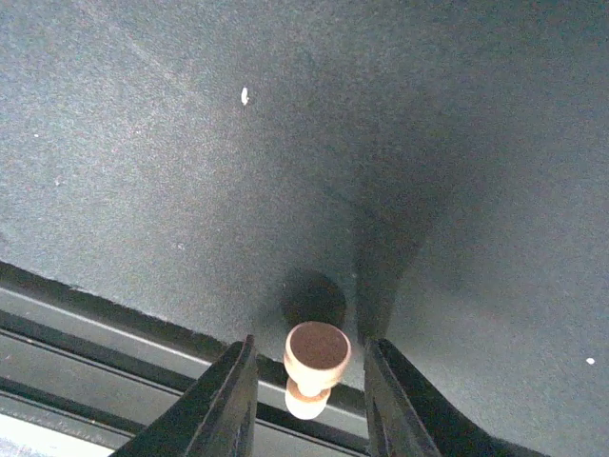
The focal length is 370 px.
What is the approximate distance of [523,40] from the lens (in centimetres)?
6.4

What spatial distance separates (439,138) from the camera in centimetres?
7.3

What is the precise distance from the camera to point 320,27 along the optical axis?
66 millimetres

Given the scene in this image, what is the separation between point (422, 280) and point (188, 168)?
0.195 ft

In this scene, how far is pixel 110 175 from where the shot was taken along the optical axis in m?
0.084

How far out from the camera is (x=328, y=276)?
0.090 metres

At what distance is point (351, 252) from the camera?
0.285ft

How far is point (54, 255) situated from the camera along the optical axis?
0.096m

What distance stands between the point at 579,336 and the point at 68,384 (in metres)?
0.146

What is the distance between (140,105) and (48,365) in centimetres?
8.8

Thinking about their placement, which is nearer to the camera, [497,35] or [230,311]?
[497,35]

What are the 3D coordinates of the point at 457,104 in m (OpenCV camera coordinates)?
(0.030, -0.024, 0.070)

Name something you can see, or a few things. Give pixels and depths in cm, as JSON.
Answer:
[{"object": "grey metal rail", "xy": [95, 324], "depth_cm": 10.3}]

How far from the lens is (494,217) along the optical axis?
8.0 cm

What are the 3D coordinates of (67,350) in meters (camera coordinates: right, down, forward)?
(-0.070, 0.036, 0.111)

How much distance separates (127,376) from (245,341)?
0.164 ft

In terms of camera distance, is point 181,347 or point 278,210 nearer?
point 278,210
